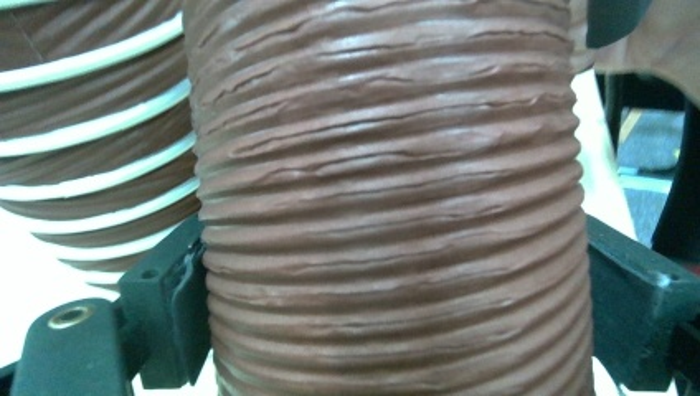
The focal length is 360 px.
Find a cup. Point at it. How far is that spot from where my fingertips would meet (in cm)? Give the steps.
Where the fingertips would meet: pixel (380, 222), depth ~ 11.4 cm
Cup: pixel (388, 205), depth ~ 5.2 cm
Ahead = object depth - fingertip depth = 5.2 - 11.4 = -6.2 cm
Right of the fingertips ~ -0.4 cm
Down from the fingertips ~ -0.6 cm
Straight-line distance = sqrt(ahead**2 + right**2 + down**2) = sqrt((-6.2)**2 + (-0.4)**2 + (-0.6)**2) = 6.2 cm
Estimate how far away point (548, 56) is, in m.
0.059
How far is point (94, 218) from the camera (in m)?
0.107
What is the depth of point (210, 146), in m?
0.065
